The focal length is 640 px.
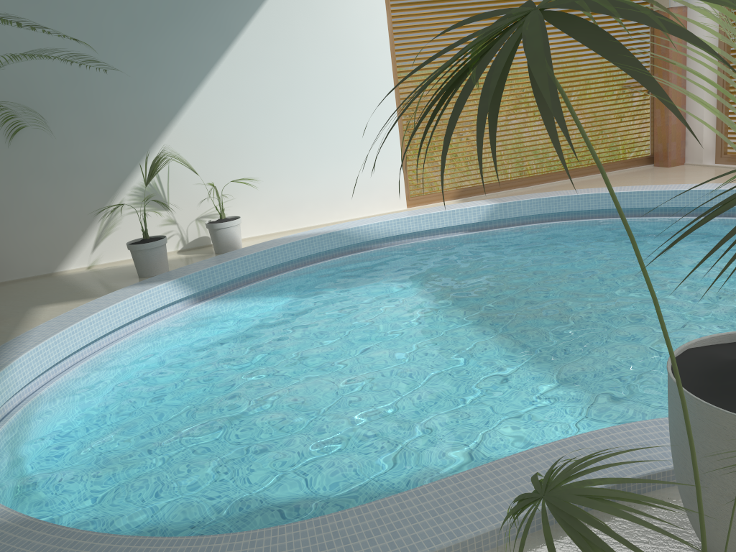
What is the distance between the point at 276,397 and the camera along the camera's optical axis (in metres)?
4.15

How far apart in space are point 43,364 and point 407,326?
9.08 feet

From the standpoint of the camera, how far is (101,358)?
5.26 m

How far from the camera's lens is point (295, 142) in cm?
791

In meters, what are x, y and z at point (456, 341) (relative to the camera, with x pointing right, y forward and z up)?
(0.65, 4.69, -0.48)

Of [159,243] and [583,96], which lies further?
[583,96]

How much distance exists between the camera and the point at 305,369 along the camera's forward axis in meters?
4.52

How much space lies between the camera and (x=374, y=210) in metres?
8.42

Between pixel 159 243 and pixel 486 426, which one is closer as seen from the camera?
pixel 486 426

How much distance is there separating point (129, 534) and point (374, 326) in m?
2.64

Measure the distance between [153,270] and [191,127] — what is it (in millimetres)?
1884

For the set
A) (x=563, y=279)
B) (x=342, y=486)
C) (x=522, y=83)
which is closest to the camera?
(x=342, y=486)

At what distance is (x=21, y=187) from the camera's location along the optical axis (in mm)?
7095

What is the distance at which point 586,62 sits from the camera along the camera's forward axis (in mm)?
14072

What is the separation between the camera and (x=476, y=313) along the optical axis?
5210 millimetres

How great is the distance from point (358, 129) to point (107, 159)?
302cm

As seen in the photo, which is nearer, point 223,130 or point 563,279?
point 563,279

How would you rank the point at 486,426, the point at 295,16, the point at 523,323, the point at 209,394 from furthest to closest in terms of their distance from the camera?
the point at 295,16, the point at 523,323, the point at 209,394, the point at 486,426

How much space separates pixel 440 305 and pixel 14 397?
335cm

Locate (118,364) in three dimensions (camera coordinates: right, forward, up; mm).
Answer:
(-1985, 5081, -702)

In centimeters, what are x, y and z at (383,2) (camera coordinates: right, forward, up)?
(19, 785, 337)

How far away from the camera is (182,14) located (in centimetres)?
720

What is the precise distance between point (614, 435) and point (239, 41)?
641 centimetres
